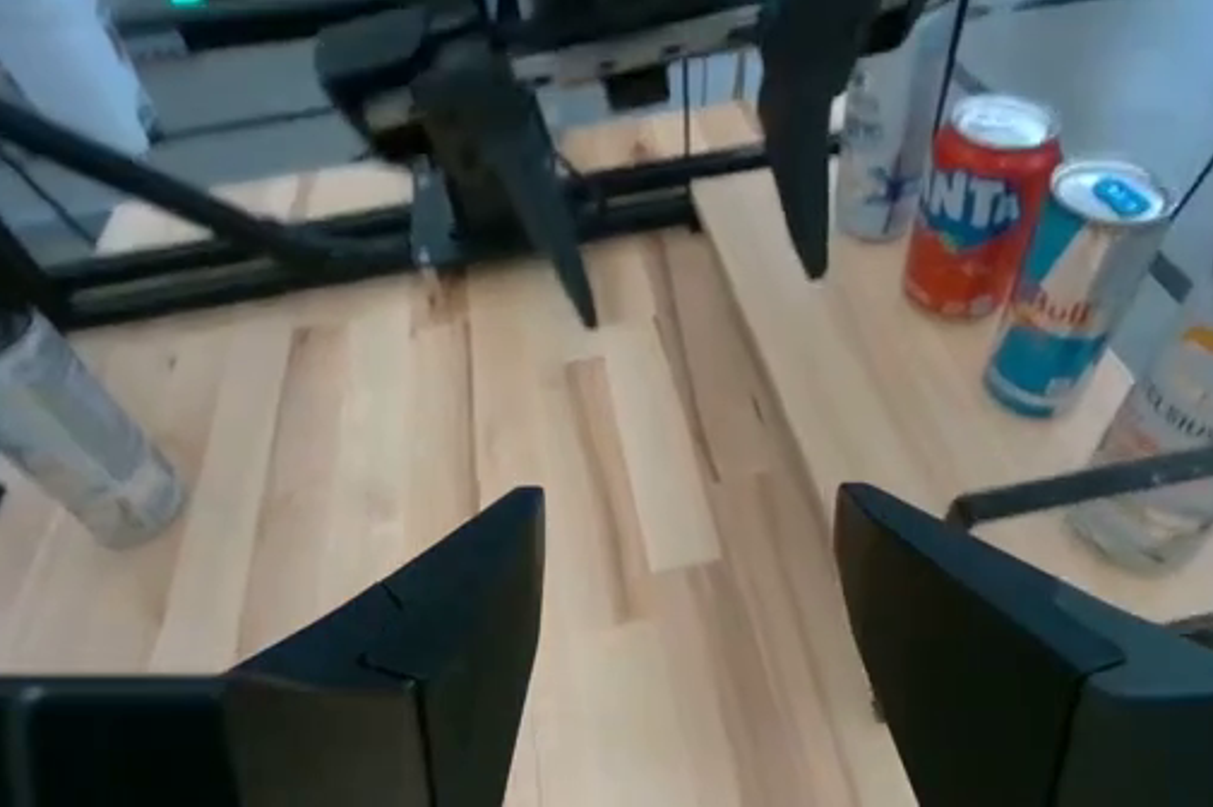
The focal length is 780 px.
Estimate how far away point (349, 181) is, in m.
0.735
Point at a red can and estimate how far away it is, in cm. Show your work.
Location: (998, 157)
Edges: (936, 310), (1017, 97)
Size in pixels = sqrt((1017 - 936)^2 + (310 - 97)^2) = 228 px
True size ≈ 12.6 cm
Depth = focal length * true size / size in pixels = 780 * 12.6 / 228 = 43.1 cm
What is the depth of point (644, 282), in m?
0.606
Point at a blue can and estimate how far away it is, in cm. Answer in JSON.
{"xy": [1103, 219], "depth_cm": 33.7}
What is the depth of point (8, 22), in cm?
214.0
